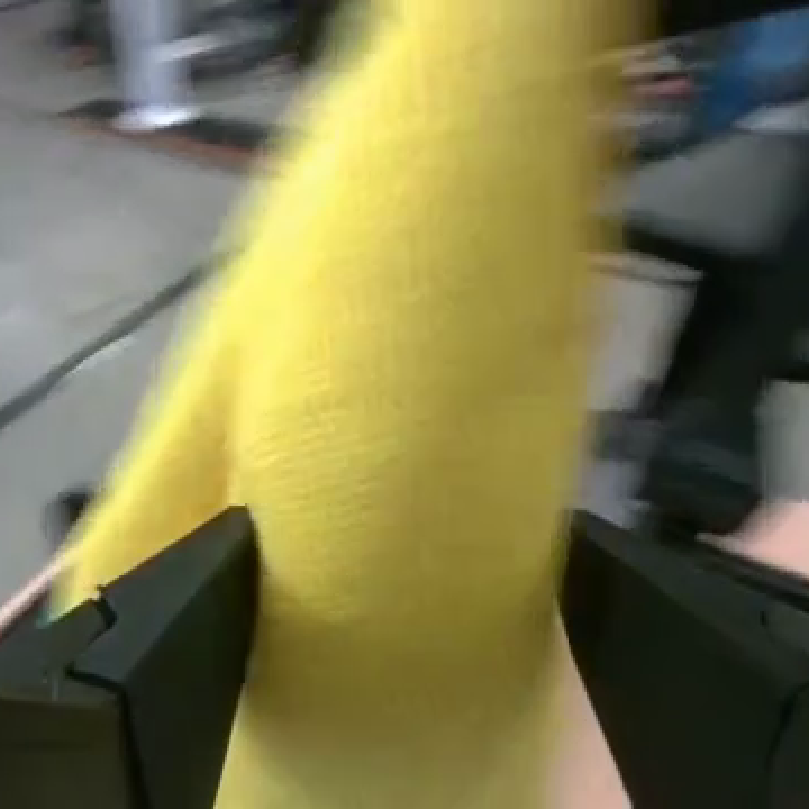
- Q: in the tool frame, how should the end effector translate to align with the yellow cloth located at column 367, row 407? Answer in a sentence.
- I'd say 0.3in to the left and 1.0in up.
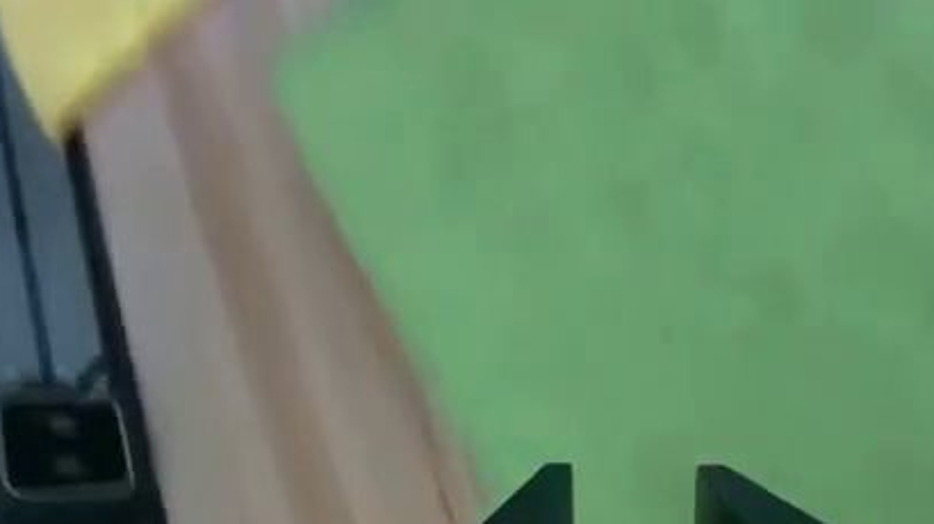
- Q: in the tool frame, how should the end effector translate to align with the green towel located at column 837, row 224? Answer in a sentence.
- I'd say 1.9in to the right and 1.1in up.
